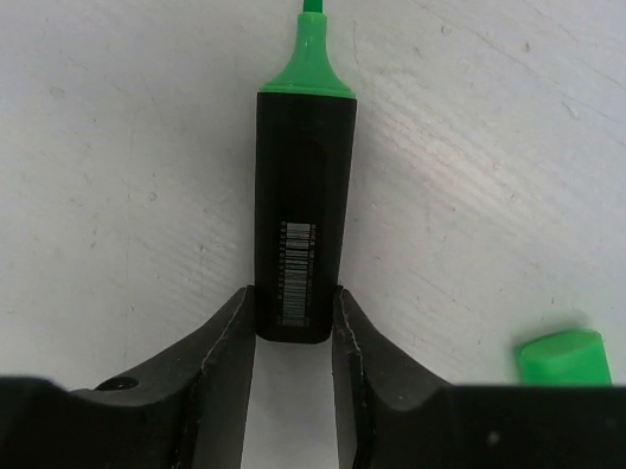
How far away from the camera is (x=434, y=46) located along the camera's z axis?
13.5cm

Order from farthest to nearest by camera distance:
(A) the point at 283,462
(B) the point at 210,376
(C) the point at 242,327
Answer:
1. (A) the point at 283,462
2. (C) the point at 242,327
3. (B) the point at 210,376

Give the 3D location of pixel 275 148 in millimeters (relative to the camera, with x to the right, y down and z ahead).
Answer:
(-10, -23, 126)

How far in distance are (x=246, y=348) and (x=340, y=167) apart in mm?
55

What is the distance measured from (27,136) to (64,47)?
0.03m

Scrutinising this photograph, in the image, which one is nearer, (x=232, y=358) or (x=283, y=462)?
(x=232, y=358)

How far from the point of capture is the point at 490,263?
0.483 feet

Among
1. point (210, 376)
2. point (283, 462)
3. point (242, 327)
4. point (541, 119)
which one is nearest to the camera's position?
point (210, 376)

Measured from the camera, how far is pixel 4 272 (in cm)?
15.0

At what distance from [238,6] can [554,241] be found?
11.9 cm

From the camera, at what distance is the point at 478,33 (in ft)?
0.44

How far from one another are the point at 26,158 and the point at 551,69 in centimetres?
16.0

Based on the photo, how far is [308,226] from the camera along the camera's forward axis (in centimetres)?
13.2

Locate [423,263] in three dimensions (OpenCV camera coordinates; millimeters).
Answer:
(35, 9, 147)

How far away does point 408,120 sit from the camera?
0.457 ft

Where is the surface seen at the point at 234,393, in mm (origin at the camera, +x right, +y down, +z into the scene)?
(-17, 35, 102)

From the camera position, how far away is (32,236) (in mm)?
147

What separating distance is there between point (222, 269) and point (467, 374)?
0.09 m

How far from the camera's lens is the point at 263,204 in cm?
13.1

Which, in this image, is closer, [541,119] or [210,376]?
[210,376]

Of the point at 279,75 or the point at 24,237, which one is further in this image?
the point at 24,237

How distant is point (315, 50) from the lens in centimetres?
12.4

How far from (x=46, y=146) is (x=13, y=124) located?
1.1 cm
